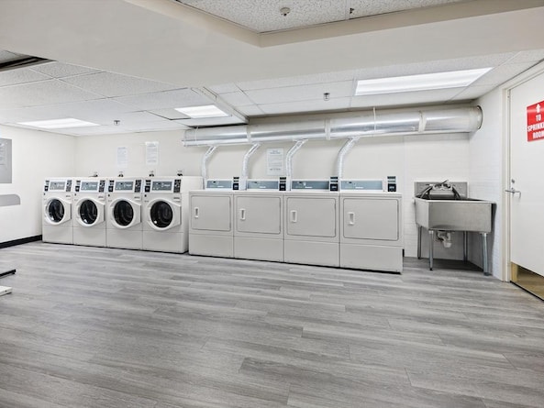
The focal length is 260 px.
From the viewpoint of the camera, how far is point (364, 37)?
1750mm

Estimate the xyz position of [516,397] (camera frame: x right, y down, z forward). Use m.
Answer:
(1.24, 0.98, 1.30)

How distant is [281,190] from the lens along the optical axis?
3.95m

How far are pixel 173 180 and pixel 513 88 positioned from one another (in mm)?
4647

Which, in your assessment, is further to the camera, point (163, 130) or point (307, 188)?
point (163, 130)

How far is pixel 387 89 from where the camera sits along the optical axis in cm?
308

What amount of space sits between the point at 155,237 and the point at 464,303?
14.0 feet

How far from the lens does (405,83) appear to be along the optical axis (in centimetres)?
292

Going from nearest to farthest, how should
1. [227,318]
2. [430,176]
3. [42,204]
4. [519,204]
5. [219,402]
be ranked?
[219,402]
[227,318]
[519,204]
[430,176]
[42,204]

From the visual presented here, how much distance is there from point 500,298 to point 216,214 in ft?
11.6

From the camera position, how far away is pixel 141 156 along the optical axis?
5331 millimetres

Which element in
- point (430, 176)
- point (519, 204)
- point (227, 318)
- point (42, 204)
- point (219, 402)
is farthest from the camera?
point (42, 204)

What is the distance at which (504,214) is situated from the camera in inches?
115

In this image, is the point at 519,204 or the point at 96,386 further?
the point at 519,204

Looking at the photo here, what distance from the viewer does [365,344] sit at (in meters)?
1.78

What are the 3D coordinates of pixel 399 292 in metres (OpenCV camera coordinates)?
(1.30, 0.91, 2.65)

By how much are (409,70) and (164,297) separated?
3235 mm

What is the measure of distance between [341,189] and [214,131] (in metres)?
2.33

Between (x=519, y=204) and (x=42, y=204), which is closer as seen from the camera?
(x=519, y=204)

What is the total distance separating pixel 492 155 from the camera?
3.10 metres

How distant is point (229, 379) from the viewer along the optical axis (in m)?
1.48

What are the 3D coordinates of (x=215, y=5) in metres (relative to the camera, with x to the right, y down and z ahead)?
(-0.34, -1.19, 1.60)

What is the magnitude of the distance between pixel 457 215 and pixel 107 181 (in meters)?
5.40
